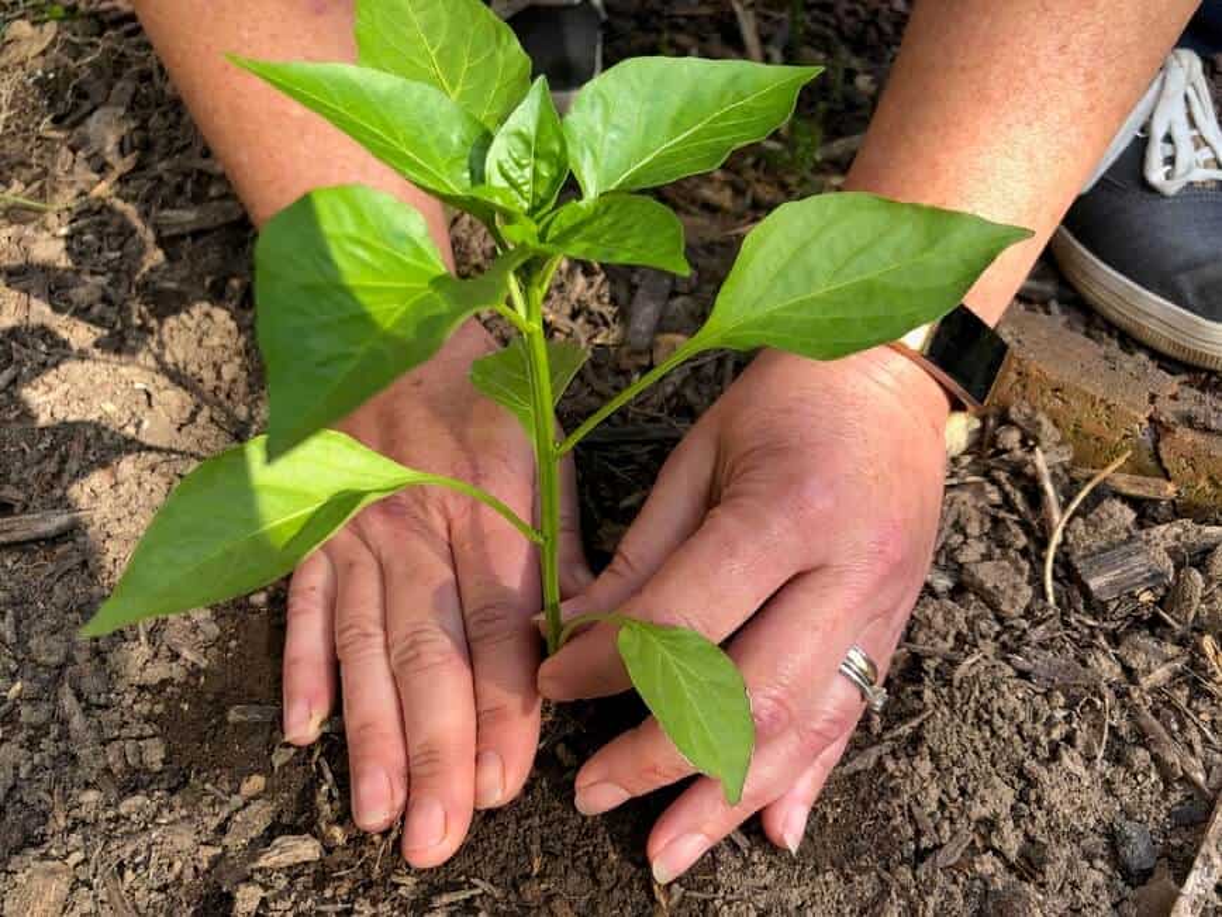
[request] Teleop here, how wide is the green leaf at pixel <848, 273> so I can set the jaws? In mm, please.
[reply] 41mm.
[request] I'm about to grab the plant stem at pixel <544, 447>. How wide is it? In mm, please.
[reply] 6mm.
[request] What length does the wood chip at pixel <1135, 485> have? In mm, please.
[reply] 42mm.
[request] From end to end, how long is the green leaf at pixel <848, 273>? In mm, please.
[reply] 92mm.
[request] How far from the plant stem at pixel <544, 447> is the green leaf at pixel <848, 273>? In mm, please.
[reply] 106mm.
